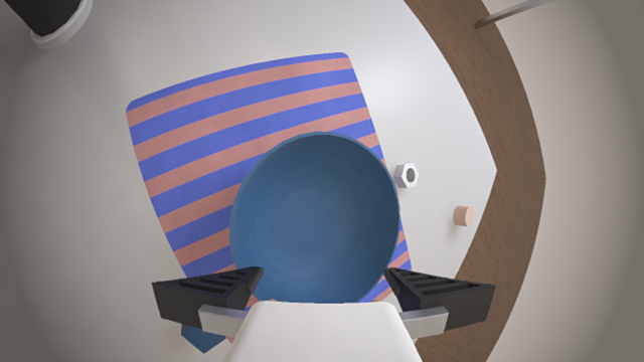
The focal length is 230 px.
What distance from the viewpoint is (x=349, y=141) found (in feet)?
0.711

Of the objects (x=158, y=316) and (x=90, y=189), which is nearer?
(x=90, y=189)

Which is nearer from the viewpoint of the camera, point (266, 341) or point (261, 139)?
point (266, 341)

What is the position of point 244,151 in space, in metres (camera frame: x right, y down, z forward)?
(-0.077, -0.029, 0.222)

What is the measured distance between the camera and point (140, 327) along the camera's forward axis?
0.160m

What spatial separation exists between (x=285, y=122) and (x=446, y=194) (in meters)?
0.305

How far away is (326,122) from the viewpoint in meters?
0.265

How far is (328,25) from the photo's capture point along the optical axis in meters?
0.269

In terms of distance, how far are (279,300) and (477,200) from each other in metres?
0.461

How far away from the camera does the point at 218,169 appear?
8.28 inches

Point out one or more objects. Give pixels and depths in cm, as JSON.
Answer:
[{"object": "cap", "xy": [463, 215], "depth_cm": 36.9}, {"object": "nut", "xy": [411, 175], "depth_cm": 31.8}, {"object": "bowl", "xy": [316, 220], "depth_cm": 25.3}, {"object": "cube", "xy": [201, 338], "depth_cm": 16.6}]

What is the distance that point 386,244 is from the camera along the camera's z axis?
0.816 feet

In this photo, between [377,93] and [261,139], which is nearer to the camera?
[261,139]

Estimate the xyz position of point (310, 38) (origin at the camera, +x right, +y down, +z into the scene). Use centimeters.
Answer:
(-1.4, -17.8, 25.7)

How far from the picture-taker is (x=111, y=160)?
158 millimetres

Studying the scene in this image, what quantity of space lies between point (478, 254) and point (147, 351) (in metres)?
2.294

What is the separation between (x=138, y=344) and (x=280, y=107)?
1.029 feet

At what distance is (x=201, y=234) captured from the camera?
201mm
